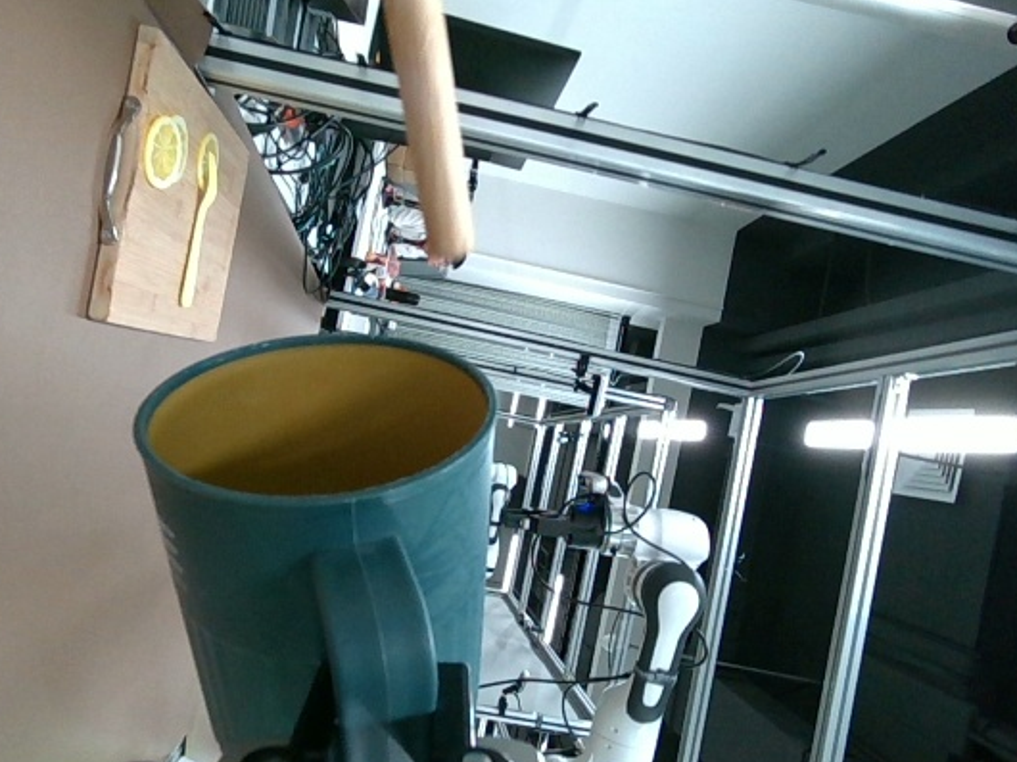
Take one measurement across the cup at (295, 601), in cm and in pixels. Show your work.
Actual size ≈ 6.8 cm
Endpoints: (177, 594), (481, 612)
Size in pixels = √((481 - 177)² + (612 - 594)²) = 305 px
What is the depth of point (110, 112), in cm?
56.9
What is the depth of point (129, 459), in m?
0.760
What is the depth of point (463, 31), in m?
1.118
